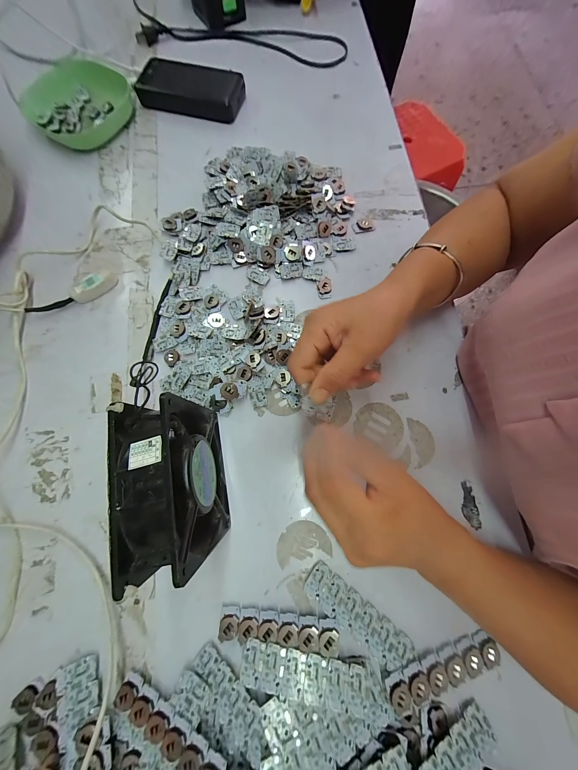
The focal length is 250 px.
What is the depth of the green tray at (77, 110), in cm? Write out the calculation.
Endpoints: (47, 137), (115, 69)
Physical size ≈ 14.6 cm
Size in pixels = √((115 - 47)² + (137 - 69)²) = 96 px
Distance from the camera = focal length · physical size / size in pixels = 250 · 14.6 / 96 = 38.0 cm
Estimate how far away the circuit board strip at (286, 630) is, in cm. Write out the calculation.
Endpoints: (219, 621), (339, 638)
Physical size ≈ 11.0 cm
Size in pixels = √((339 - 219)² + (638 - 621)²) = 121 px
Distance from the camera = focal length · physical size / size in pixels = 250 · 11.0 / 121 = 22.7 cm
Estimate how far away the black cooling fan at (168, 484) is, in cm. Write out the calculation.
Endpoints: (168, 393), (175, 587)
Physical size ≈ 16.4 cm
Size in pixels = √((175 - 168)² + (587 - 393)²) = 194 px
Distance from the camera = focal length · physical size / size in pixels = 250 · 16.4 / 194 = 21.1 cm
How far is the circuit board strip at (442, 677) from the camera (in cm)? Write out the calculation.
Endpoints: (389, 700), (496, 643)
Physical size ≈ 10.5 cm
Size in pixels = √((496 - 389)² + (700 - 643)²) = 121 px
Distance from the camera = focal length · physical size / size in pixels = 250 · 10.5 / 121 = 21.7 cm
